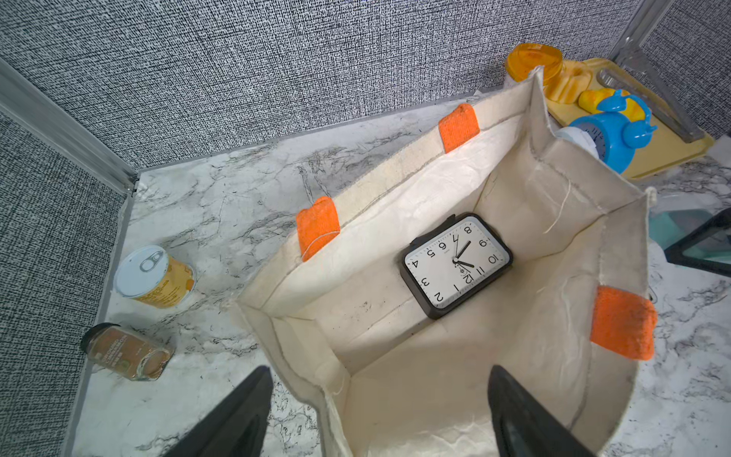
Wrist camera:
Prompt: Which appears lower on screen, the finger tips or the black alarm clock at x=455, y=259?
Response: the finger tips

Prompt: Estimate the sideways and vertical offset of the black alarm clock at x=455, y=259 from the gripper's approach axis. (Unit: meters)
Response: 0.121 meters to the right, 0.116 meters down

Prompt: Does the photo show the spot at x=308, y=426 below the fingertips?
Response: yes

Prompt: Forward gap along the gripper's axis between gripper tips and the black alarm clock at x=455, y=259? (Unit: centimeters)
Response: about 25.9 centimeters

